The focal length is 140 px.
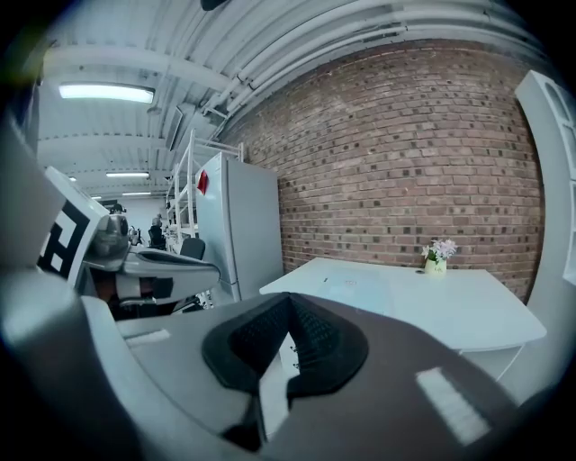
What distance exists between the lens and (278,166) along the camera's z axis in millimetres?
1236

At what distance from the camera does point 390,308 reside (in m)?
0.392

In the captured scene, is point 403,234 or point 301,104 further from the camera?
point 301,104

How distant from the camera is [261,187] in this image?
1.017 m

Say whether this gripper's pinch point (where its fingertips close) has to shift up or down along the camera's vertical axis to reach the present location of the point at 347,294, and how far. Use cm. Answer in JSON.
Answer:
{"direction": "down", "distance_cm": 20.5}

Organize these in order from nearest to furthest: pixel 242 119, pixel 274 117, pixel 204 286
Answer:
pixel 204 286 → pixel 274 117 → pixel 242 119

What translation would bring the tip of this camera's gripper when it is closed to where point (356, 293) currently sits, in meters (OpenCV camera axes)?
(0.263, 0.204, 0.350)

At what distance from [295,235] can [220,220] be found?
639mm

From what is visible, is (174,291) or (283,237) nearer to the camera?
(174,291)

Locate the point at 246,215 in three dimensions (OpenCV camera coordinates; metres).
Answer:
(-0.297, -0.075, 0.902)

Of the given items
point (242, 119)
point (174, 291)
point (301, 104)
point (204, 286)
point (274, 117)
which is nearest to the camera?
point (174, 291)

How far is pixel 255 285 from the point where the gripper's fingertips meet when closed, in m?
0.969

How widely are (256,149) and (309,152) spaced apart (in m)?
0.710

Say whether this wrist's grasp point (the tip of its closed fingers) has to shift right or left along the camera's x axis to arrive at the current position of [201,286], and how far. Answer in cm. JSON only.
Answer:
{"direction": "left", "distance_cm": 9.0}

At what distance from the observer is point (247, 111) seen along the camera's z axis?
1478 millimetres

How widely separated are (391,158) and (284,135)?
0.943 meters

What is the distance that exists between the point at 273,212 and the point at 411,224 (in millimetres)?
1000

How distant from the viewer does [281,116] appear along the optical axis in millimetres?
1154

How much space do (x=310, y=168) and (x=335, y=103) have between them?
0.577m

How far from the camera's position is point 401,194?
0.675m

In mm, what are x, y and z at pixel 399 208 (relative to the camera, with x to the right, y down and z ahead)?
(667, -111, 694)

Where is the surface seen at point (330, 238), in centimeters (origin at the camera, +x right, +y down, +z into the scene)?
(30.8, 8.6, 99.2)

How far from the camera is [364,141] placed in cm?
76.4

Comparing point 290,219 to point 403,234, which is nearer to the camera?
point 403,234

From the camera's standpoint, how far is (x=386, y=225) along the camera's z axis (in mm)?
751

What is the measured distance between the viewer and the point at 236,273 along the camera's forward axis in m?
0.833

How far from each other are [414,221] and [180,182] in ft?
10.107
